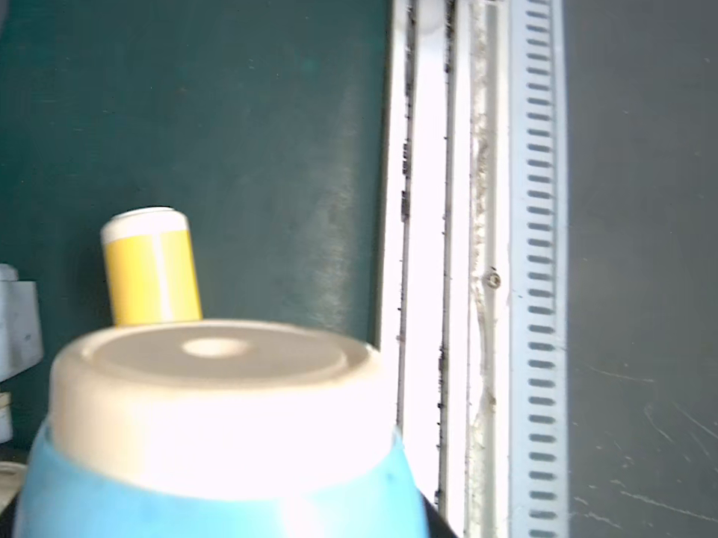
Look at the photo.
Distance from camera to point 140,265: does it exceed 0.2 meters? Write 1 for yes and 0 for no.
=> 1
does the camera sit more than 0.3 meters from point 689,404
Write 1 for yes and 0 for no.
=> 1
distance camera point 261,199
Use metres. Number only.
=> 0.345
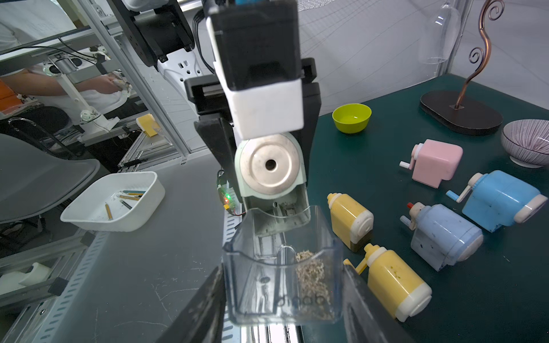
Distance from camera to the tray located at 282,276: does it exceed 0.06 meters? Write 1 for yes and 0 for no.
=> 1
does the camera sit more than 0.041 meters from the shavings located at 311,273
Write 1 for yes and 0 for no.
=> 1
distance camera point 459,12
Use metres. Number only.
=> 0.600
